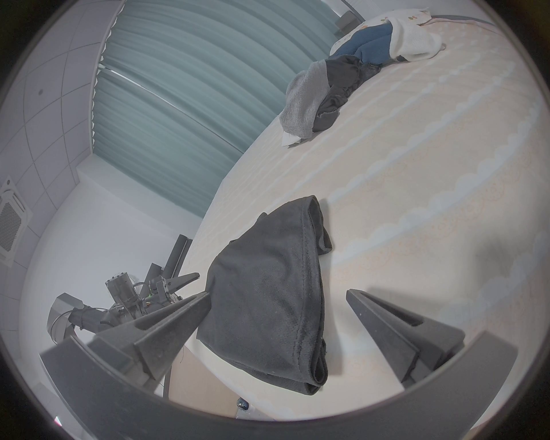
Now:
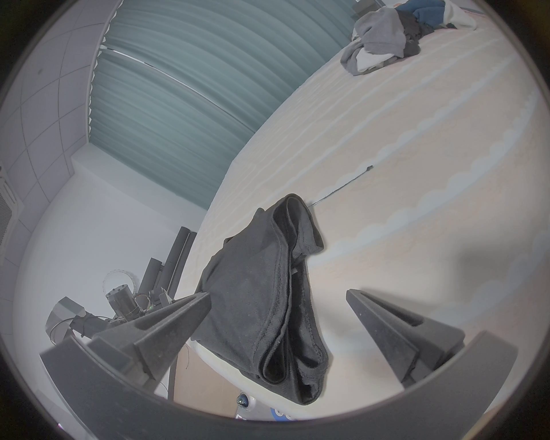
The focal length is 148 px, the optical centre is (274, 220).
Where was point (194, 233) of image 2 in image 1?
[191, 240]
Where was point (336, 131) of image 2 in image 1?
[246, 217]
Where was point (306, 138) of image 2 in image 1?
[240, 208]
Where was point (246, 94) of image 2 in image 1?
[234, 118]
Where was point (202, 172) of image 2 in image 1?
[198, 185]
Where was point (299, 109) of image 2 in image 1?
[257, 160]
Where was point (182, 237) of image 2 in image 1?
[180, 244]
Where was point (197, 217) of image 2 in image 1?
[194, 226]
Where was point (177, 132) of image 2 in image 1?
[174, 150]
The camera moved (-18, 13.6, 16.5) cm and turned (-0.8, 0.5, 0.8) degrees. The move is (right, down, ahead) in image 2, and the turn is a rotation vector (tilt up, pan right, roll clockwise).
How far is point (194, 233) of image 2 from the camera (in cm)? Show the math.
Match in image 1: (191, 240)
Lens distortion: too large to triangulate
Depth ~ 223.0 cm
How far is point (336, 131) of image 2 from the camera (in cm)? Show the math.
Match in image 1: (246, 217)
Lens distortion: too large to triangulate
Depth ~ 21.5 cm
